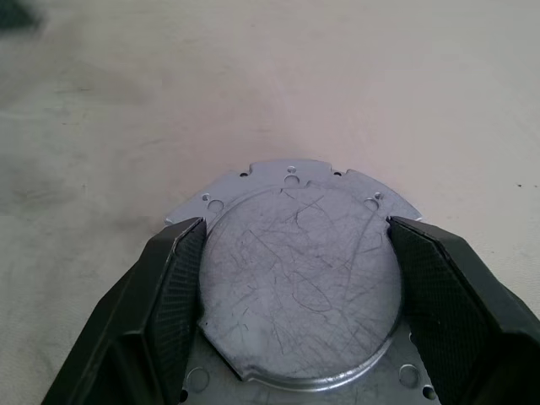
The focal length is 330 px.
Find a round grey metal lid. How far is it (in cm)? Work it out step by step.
Pixel: (300, 282)
Endpoints: (203, 254), (400, 295)
Apparent span = √((400 − 203)² + (295 − 254)²) = 201 px
Actual span ≈ 5.3 cm
Distance from the camera = focal length × actual span ÷ apparent span = 330 × 5.3 ÷ 201 = 8.7 cm
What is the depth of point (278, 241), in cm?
9.4
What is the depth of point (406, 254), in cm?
8.7
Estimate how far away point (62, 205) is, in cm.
15.0
